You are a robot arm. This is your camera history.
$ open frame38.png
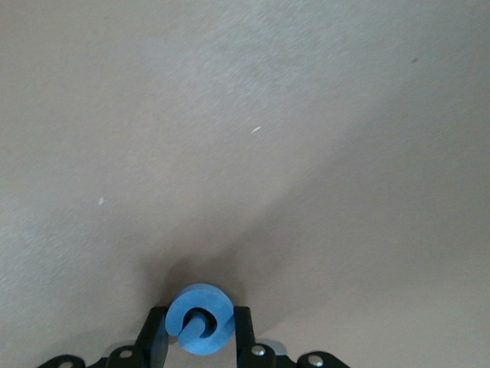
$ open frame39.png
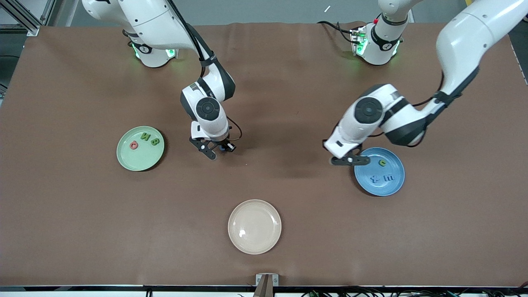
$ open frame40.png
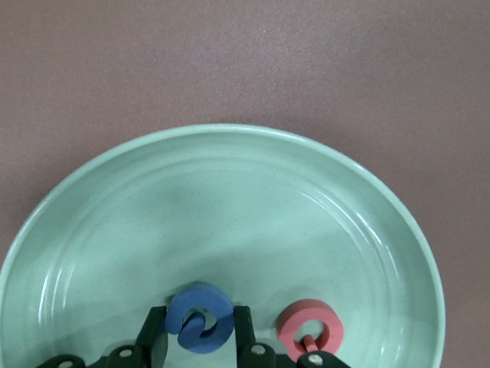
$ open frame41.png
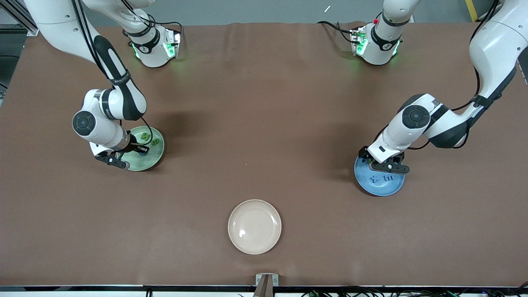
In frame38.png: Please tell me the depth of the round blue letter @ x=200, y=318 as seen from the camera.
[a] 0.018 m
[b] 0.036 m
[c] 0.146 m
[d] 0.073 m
[c] 0.146 m

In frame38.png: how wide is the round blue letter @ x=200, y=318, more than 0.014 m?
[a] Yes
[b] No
[a] Yes

